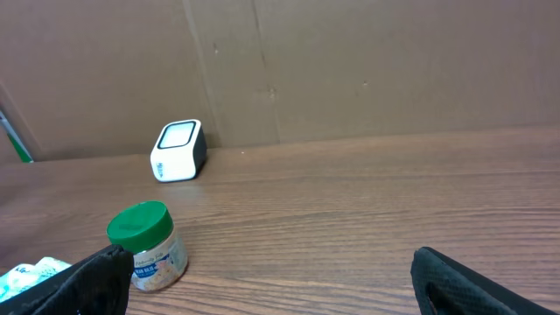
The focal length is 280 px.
The camera sees the jar at a depth of 0.299 m.
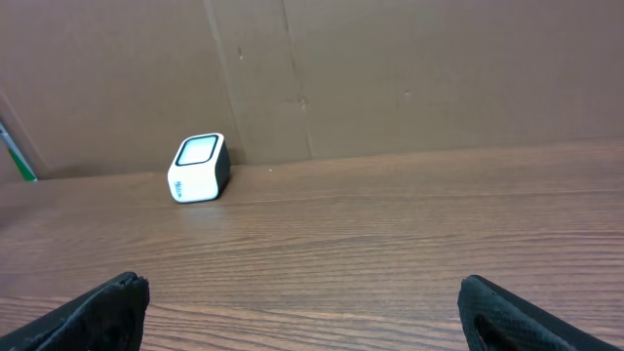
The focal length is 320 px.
The camera sees the white box-shaped scanner at a depth of 0.549 m.
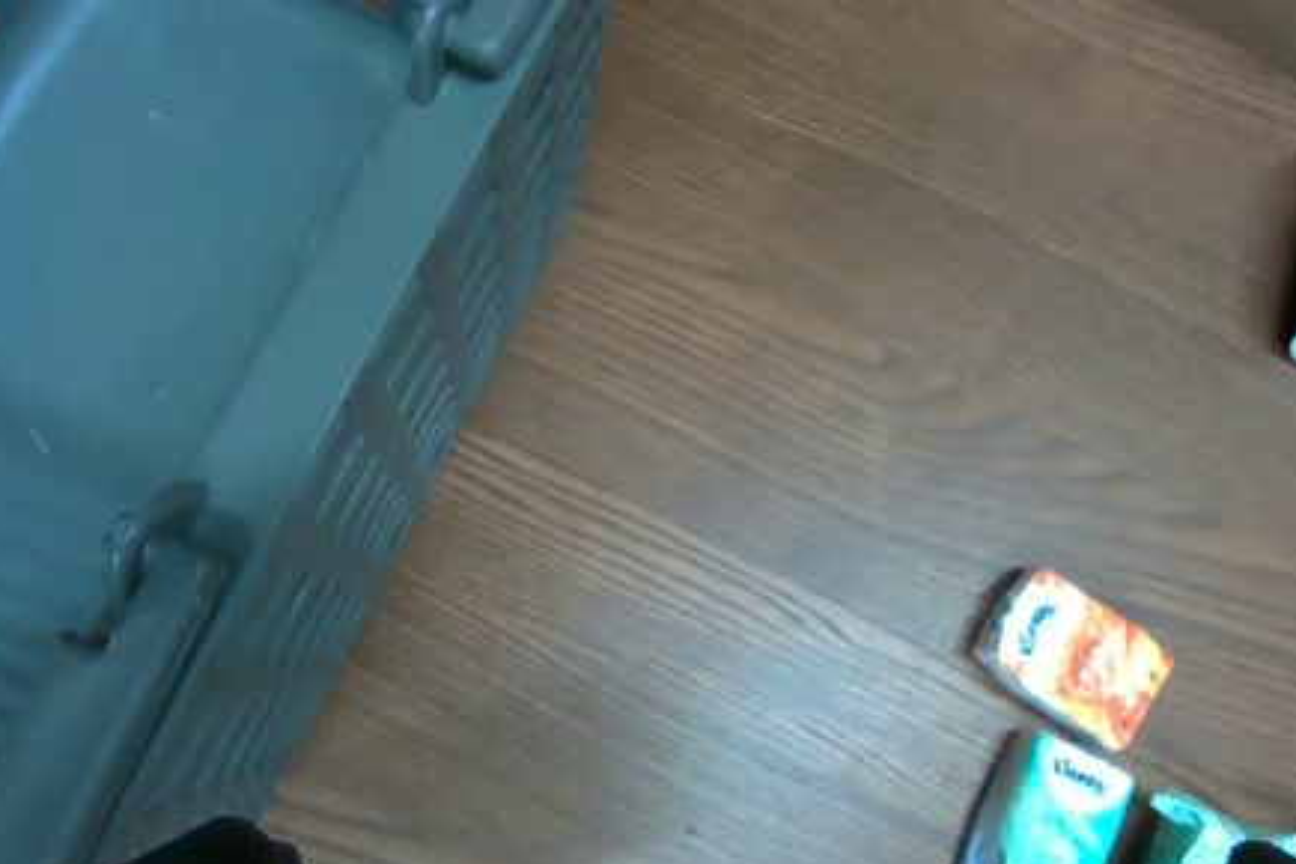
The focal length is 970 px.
The camera sees the grey basket at a depth of 0.396 m.
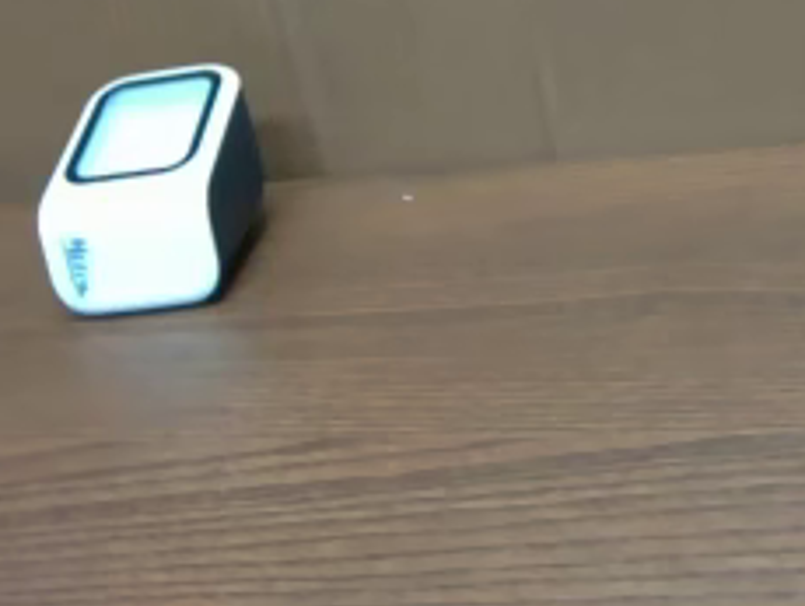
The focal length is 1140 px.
The camera sees the white box-shaped scanner at a depth of 0.549 m.
